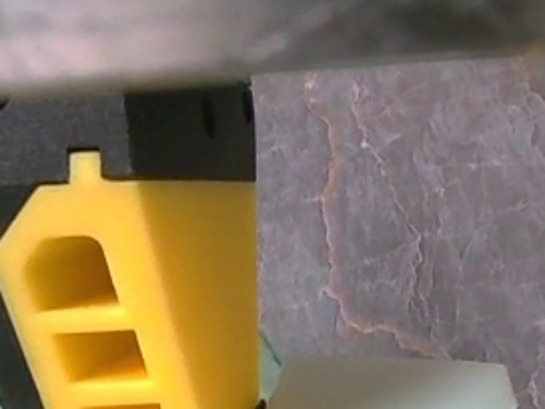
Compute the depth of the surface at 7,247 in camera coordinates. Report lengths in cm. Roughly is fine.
approximately 10 cm
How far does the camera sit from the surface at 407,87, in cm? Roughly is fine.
approximately 35 cm
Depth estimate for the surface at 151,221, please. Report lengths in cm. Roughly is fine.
approximately 9 cm
